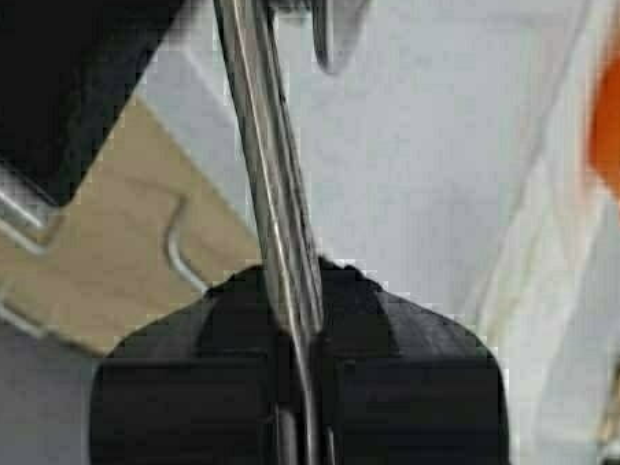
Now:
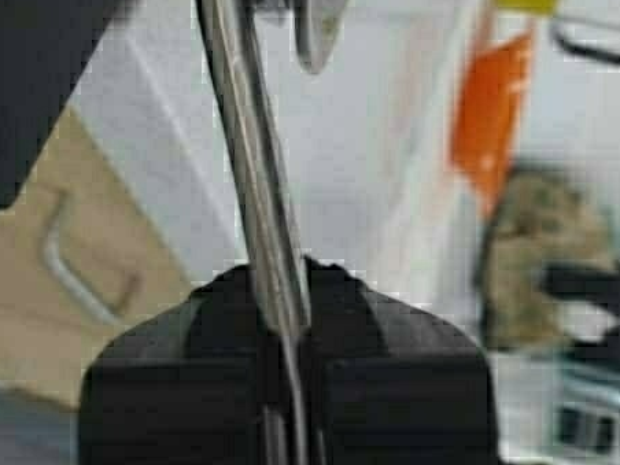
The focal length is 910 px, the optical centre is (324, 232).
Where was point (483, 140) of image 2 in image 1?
out of view
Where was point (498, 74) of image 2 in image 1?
out of view
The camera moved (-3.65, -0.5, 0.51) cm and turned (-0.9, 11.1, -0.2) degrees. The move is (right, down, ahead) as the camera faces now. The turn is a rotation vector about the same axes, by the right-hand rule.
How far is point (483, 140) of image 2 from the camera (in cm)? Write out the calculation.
Same point in image 1: out of view, so can't triangulate
Depth ~ 71.8 cm
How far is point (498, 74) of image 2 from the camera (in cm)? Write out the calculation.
Same point in image 1: out of view, so can't triangulate
Depth ~ 72.3 cm
